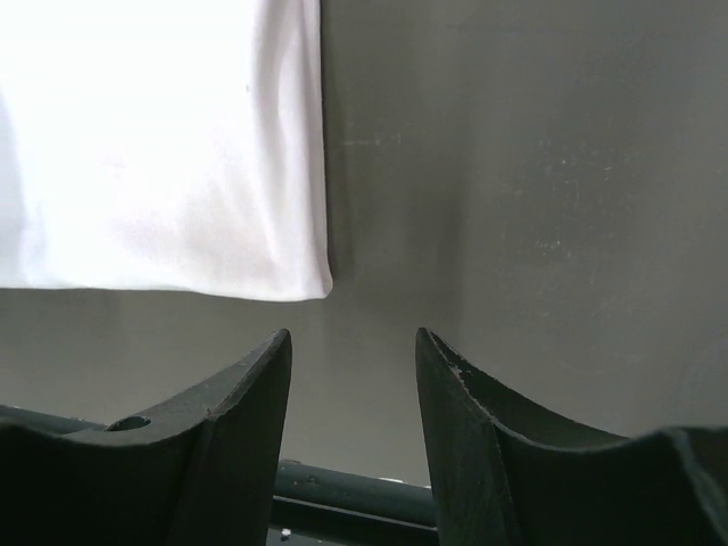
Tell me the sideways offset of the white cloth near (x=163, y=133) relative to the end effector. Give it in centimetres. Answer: Left: 7.2cm
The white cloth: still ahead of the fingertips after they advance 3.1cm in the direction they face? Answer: Yep
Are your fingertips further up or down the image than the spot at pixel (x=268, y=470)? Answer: Up
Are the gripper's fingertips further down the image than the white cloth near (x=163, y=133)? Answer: Yep
